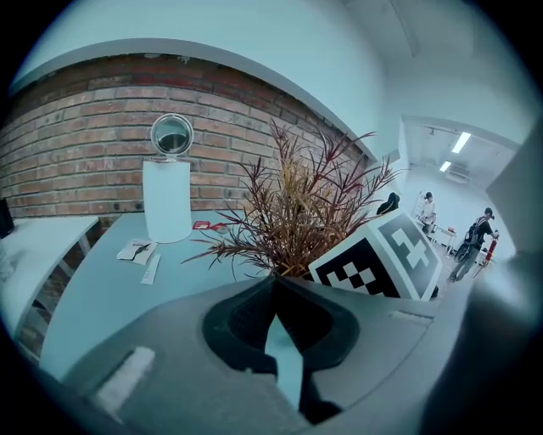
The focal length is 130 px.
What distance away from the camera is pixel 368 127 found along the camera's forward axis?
864 mm

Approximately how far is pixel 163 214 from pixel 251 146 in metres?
0.479

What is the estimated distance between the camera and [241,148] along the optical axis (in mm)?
543

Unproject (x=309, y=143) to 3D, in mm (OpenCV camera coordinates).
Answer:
(236, -470, 741)

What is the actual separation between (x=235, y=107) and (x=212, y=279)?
0.648m

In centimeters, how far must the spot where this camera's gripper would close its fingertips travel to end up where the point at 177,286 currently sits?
21.3

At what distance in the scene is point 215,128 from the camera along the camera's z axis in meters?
0.450

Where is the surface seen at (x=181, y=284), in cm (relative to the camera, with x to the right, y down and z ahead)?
(-17.2, 12.8, 19.5)

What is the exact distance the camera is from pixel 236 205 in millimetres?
632

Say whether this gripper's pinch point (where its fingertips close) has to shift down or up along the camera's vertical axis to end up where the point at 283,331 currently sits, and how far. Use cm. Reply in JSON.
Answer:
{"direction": "down", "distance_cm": 12.3}

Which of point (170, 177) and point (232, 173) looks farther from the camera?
point (232, 173)

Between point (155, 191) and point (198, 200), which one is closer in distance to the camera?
point (155, 191)

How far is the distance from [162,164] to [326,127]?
979mm

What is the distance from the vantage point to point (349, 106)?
64.9 centimetres

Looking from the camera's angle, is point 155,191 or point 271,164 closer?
point 155,191

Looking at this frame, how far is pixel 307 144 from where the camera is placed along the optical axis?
737 millimetres

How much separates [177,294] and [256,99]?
0.761 meters

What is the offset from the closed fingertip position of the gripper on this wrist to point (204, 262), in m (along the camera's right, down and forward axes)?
(-0.164, 0.054, 0.153)

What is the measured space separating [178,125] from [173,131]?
1.06 inches

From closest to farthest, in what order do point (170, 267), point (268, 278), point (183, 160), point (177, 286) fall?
point (268, 278)
point (177, 286)
point (170, 267)
point (183, 160)

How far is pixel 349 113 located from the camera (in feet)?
2.196

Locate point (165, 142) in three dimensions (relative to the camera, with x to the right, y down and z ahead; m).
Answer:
(-0.327, -0.227, 0.293)

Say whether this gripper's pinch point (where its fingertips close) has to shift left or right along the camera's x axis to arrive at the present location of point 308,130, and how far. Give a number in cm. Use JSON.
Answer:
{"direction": "right", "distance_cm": 21.8}

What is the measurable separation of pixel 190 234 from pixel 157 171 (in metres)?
0.205

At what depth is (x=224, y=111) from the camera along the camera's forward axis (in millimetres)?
439

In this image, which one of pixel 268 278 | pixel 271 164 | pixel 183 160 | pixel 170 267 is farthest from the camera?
pixel 271 164

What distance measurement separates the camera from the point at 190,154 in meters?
0.437
